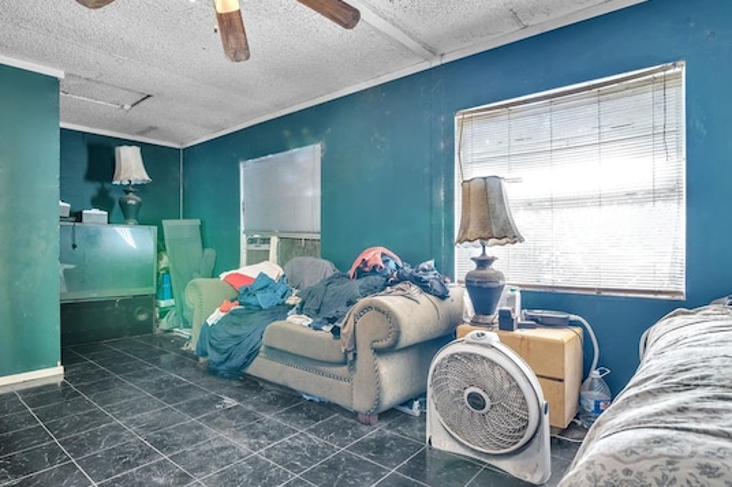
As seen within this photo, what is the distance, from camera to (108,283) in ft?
14.2

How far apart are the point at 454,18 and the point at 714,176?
1.66 meters

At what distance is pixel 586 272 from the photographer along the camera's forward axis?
8.45ft

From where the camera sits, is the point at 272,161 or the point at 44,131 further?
the point at 272,161

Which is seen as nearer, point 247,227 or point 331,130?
point 331,130

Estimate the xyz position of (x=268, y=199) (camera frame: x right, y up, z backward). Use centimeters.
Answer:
(-107, 48, -463)

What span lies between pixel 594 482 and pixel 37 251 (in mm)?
3929

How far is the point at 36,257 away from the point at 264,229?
2060mm

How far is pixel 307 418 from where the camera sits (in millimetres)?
2492

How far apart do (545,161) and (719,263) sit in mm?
1042

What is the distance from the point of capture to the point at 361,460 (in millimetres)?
2000

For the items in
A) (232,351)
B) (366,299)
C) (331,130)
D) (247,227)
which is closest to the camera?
(366,299)

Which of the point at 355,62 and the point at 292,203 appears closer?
the point at 355,62

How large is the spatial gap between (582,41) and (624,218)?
1.08 metres

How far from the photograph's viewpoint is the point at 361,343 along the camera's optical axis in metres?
2.40

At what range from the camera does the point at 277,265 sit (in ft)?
14.2

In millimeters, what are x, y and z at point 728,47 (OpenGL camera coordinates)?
(1774, 963, -2147)

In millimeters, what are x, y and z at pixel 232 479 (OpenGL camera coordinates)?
(-575, -1018, -1827)

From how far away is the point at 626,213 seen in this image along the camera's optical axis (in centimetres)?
245

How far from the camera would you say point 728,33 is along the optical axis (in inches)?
84.5

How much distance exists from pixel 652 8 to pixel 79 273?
496 cm

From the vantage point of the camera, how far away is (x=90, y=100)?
4.02 meters

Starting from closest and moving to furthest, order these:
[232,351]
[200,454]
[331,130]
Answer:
[200,454] < [232,351] < [331,130]
